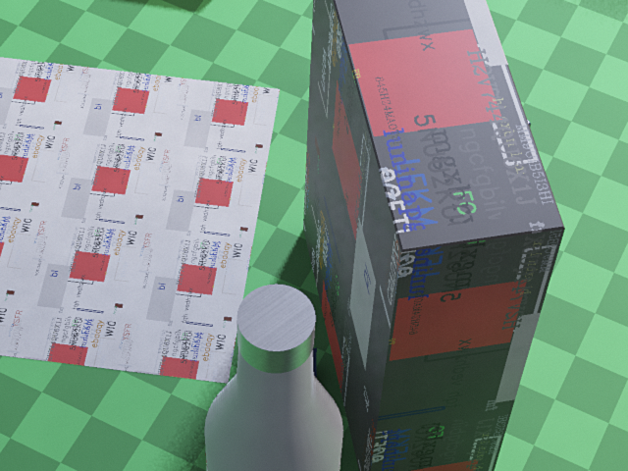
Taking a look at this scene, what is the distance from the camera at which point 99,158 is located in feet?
2.986

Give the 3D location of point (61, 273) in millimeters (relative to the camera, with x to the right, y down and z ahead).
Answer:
(-143, 21, 863)

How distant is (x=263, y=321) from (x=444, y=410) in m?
0.169

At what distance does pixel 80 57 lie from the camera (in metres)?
0.955

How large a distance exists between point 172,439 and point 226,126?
0.214 meters

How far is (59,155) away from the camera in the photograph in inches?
35.84

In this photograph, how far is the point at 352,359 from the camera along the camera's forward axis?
2.510 feet

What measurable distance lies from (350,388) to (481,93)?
205 mm

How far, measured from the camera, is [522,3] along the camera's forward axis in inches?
39.10

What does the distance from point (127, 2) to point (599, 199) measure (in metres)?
0.327

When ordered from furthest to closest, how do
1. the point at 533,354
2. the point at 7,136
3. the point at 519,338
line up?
the point at 7,136, the point at 533,354, the point at 519,338

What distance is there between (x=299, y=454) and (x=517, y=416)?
0.729ft

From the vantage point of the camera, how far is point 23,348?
0.834 meters

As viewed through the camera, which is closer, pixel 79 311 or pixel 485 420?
pixel 485 420

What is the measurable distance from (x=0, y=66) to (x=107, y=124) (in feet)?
0.272

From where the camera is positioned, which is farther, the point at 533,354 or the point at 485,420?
the point at 533,354

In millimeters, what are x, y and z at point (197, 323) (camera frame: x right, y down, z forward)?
(-65, 49, 847)

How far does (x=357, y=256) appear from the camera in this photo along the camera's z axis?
705mm

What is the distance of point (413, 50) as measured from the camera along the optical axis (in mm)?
656

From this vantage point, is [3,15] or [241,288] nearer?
[241,288]

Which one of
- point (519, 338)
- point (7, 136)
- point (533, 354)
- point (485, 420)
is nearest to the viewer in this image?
point (519, 338)

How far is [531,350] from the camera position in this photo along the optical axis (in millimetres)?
844

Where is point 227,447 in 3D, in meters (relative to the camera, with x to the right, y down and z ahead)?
(-0.036, 0.089, 0.637)
